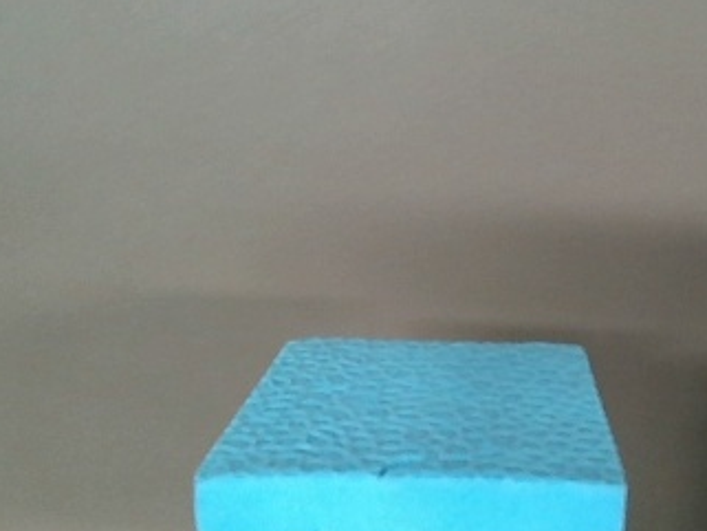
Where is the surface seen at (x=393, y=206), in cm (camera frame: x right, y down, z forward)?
(1.2, -1.7, 24.2)

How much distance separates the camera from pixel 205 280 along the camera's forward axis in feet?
0.84

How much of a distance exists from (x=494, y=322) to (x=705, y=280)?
62 millimetres

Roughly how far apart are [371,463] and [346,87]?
14.0 cm

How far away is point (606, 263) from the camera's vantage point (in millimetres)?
235

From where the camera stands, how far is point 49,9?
0.805 feet

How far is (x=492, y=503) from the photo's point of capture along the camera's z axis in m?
0.11

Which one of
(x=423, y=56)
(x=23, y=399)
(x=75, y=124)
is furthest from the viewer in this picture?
(x=23, y=399)

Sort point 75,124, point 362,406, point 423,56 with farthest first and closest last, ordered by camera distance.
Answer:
point 75,124 → point 423,56 → point 362,406

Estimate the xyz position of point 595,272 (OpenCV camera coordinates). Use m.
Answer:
(0.069, 0.002, 0.236)

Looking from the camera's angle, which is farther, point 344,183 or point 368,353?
point 344,183

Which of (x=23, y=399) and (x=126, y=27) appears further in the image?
(x=23, y=399)

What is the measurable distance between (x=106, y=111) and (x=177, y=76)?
23 mm

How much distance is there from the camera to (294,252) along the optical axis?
0.25 meters

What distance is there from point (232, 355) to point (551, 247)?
9.9 cm

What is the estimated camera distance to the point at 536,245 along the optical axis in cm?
23.7

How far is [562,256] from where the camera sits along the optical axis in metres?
0.24

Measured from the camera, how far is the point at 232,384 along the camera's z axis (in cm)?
26.3

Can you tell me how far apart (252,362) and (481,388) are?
125 millimetres

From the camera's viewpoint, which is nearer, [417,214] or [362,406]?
[362,406]

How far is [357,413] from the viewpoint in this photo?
0.14 metres

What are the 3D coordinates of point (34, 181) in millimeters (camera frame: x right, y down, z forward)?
(-89, -24, 258)

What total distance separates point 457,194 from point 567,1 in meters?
0.06
